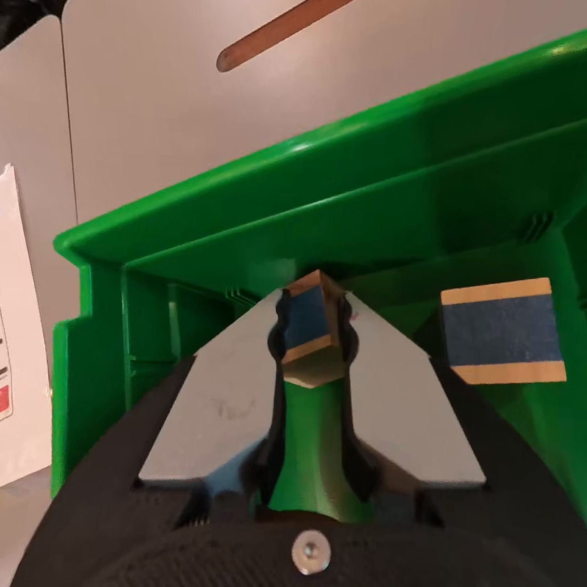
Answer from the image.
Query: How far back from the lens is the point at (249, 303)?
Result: ~20.6 cm
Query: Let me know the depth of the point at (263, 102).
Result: ~24.4 cm
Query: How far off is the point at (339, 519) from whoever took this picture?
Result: ~16.5 cm
